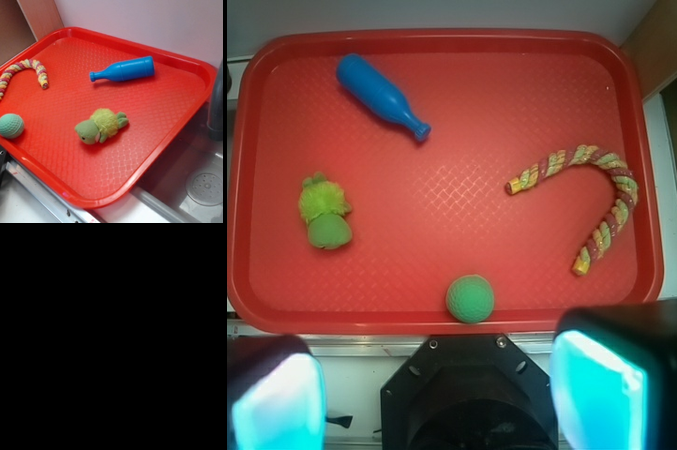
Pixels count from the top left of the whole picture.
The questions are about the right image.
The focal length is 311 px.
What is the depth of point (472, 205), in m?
0.29
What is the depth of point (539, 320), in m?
0.26
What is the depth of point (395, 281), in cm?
28.1
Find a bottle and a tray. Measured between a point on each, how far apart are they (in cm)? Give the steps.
Bottle: at (378, 94), depth ≈ 28.1 cm
Tray: at (437, 197), depth ≈ 29.0 cm
Gap in the image plane ≈ 10.9 cm
Depth gap = 29.0 − 28.1 = 0.9 cm
Total distance = √(gap in the image plane² + depth gap²) = √(10.9² + 0.9²) = 10.9 cm
